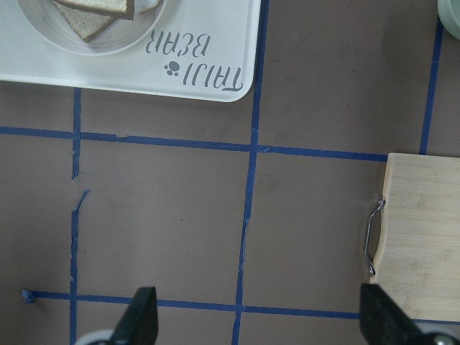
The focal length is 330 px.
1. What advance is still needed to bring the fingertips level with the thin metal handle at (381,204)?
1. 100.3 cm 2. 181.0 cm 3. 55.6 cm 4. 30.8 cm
4. 30.8 cm
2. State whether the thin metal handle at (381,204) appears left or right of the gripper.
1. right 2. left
1. right
